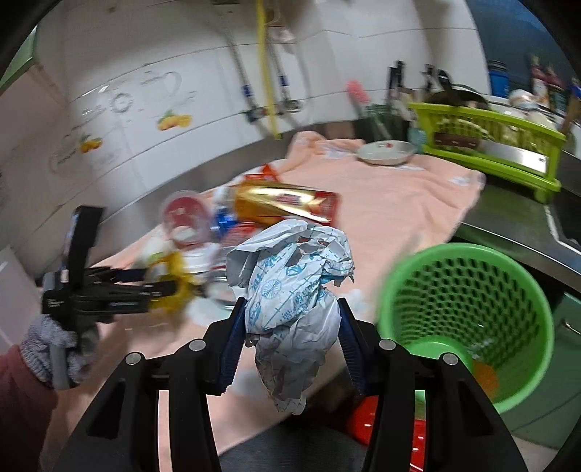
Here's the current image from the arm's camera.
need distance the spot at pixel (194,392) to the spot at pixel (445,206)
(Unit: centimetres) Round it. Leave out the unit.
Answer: 43
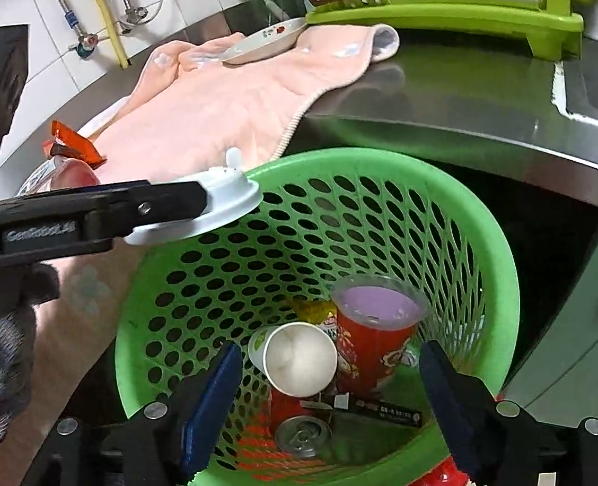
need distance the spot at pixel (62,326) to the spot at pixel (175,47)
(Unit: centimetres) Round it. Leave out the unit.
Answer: 69
